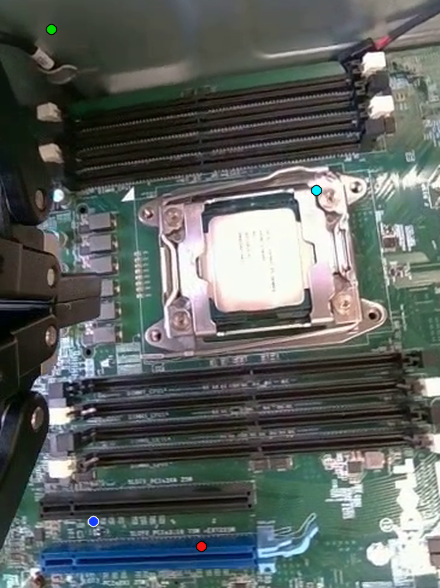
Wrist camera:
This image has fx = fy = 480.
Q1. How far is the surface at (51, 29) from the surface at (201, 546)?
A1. roughly 8.5 inches

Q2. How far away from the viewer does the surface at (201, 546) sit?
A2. roughly 7.6 inches

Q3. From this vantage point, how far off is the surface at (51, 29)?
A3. roughly 7.3 inches

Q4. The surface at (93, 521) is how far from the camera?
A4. roughly 8.2 inches

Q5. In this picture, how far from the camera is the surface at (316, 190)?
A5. roughly 8.1 inches

